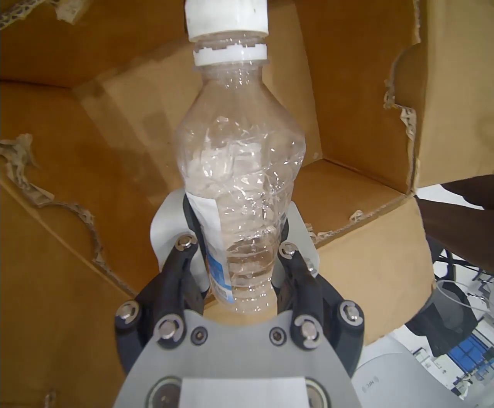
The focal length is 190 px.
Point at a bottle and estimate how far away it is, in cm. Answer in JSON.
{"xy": [239, 154], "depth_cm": 7.7}
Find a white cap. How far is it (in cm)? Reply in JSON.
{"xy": [225, 19], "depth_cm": 6.3}
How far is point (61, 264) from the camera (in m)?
0.116
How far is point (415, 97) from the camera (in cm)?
14.7
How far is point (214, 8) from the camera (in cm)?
6.2
